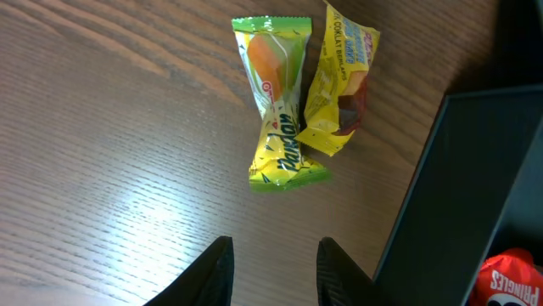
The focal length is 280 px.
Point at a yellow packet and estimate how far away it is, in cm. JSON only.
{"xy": [336, 97], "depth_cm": 19.0}
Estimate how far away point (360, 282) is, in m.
0.063
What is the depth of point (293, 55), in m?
0.191
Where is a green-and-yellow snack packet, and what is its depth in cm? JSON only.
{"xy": [272, 37], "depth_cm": 19.2}
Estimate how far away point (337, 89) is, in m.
0.191
